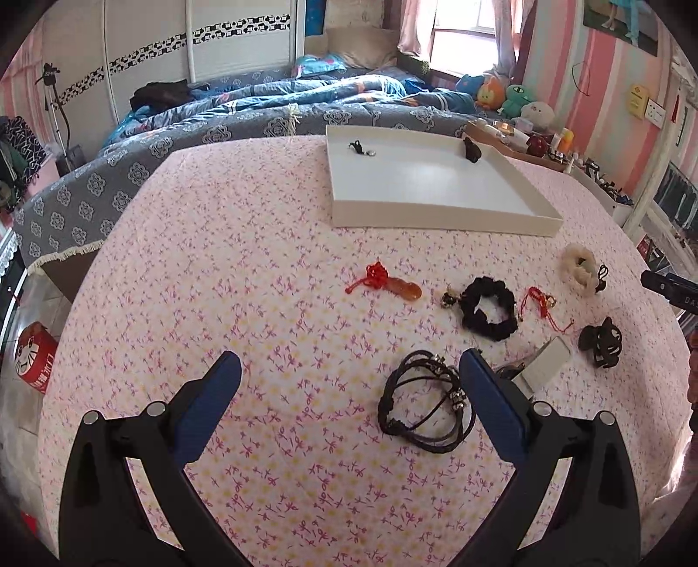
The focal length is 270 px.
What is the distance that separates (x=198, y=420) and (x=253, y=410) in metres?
0.097

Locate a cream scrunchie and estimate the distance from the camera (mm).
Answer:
(578, 268), 236 mm

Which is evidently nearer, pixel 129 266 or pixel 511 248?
pixel 129 266

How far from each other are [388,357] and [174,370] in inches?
6.39

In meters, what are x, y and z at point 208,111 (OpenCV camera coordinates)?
(-0.742, -0.886, 1.087)

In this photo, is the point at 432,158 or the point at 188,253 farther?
the point at 432,158

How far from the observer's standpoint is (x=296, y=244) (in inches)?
10.12

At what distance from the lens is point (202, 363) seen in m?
0.171

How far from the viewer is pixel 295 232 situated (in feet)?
0.879

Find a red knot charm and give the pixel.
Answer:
(384, 281)

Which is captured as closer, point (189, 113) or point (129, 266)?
point (129, 266)

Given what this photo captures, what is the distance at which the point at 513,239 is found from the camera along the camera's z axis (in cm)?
29.6

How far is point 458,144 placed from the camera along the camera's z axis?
1.418ft

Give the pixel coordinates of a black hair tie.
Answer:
(471, 151)

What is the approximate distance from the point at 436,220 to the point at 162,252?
0.300 m

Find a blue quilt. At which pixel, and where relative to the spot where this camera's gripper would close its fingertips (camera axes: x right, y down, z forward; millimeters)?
[272, 97], offset (-405, -1003, 1036)

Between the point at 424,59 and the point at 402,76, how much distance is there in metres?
0.236

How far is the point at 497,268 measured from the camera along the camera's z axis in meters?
0.259

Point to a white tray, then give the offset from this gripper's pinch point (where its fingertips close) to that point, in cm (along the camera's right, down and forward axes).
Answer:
(441, 220), offset (10.1, -9.7, 14.8)

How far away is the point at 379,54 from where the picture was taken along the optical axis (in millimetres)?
1771

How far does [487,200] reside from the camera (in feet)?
1.139

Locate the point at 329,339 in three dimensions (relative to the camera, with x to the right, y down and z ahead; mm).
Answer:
(-14, 46, 195)

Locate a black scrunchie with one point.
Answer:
(489,308)
